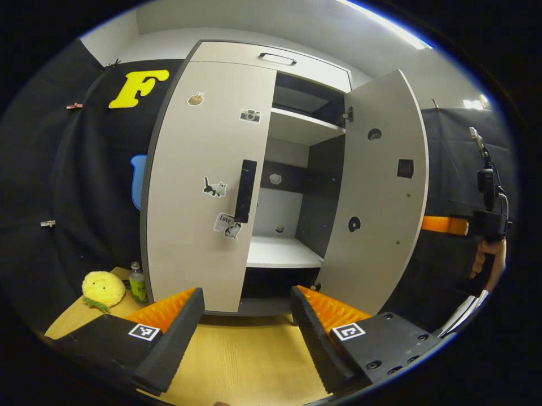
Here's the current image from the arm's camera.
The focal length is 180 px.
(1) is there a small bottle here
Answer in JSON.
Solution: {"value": true}
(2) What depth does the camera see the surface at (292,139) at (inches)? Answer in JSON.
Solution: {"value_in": 26}
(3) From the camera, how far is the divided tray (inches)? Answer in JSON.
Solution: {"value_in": null}
